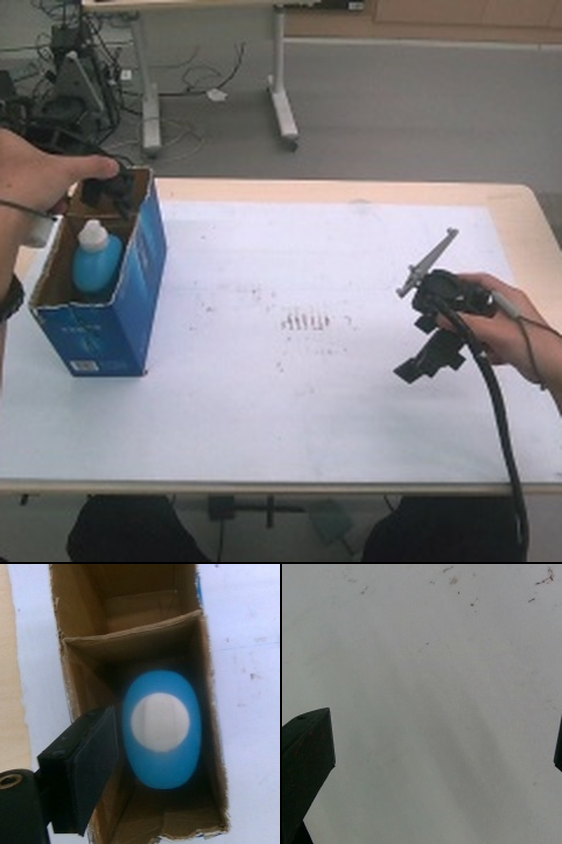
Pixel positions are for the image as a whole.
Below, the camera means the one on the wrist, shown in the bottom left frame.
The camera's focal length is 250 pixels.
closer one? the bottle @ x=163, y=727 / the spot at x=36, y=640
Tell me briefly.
The bottle @ x=163, y=727, I think.

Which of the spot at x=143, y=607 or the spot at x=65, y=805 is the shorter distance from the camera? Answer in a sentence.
I'd say the spot at x=65, y=805.

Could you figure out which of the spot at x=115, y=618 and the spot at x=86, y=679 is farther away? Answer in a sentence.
The spot at x=115, y=618 is the farther one.

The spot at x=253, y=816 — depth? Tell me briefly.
Roughly 318 millimetres.

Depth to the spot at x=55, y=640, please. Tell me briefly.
Depth: 360 millimetres.

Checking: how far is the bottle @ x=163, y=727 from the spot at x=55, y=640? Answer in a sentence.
That's roughly 271 millimetres.

